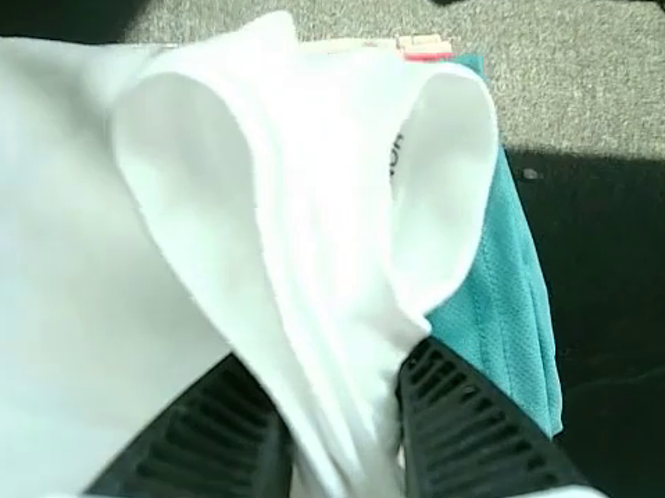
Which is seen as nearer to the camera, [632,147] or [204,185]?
[204,185]

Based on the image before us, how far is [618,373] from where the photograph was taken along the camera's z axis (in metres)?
0.282

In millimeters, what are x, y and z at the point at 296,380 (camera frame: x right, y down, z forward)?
(-6, 23, 113)

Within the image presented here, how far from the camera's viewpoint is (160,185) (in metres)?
0.118

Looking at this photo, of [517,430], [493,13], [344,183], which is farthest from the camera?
[493,13]

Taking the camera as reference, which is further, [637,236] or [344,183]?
[637,236]

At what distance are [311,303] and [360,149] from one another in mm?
31

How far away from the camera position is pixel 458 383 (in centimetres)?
10.9

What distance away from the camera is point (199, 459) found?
0.093 metres

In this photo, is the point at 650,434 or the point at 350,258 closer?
the point at 350,258

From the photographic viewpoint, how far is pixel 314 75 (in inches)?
4.79

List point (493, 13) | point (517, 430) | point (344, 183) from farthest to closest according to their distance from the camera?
point (493, 13), point (344, 183), point (517, 430)

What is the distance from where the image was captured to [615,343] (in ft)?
0.927

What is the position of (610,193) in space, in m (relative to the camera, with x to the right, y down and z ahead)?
(0.131, -0.026, 0.286)

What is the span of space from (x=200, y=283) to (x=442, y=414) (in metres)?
0.049

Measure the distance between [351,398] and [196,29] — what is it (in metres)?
0.196

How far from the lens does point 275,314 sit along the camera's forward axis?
0.115 m

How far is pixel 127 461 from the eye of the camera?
0.297 feet

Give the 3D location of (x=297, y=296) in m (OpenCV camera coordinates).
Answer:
(-0.006, 0.009, 0.116)

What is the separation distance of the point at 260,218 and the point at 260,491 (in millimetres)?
46

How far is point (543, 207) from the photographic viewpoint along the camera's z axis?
0.279 m

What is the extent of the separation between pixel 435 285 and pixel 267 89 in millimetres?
51
